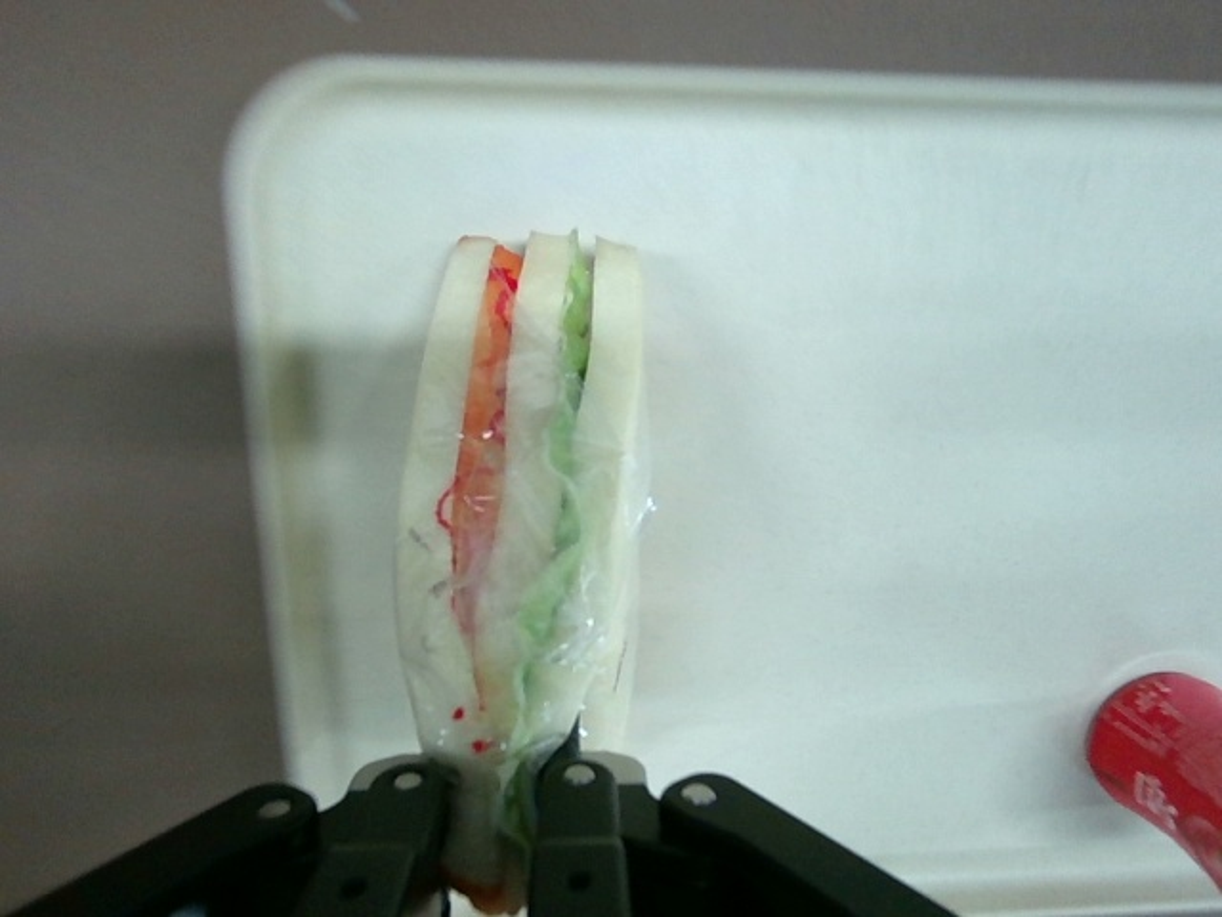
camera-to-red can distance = 23.3 centimetres.
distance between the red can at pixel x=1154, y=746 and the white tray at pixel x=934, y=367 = 14.0 centimetres.
